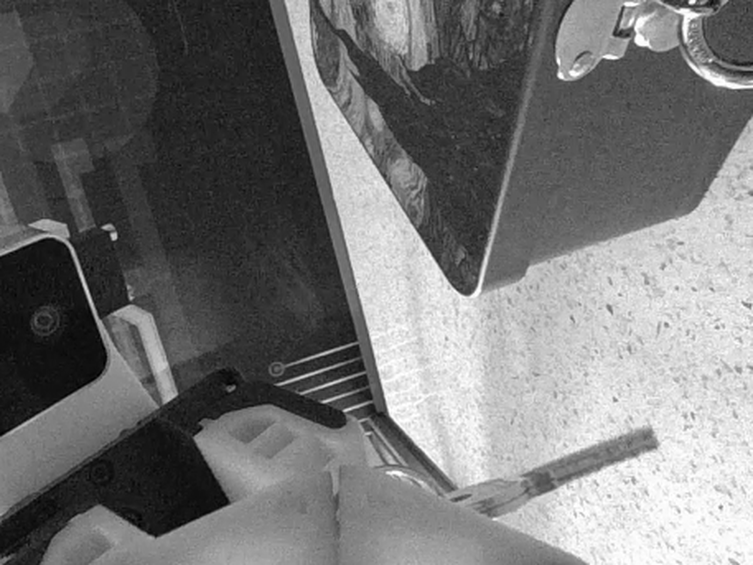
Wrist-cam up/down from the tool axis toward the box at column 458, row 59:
up
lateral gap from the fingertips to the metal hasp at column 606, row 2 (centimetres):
4.6 to the right
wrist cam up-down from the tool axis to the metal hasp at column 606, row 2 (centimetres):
6.4 up
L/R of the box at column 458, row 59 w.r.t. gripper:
right
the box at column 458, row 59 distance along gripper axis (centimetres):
7.8
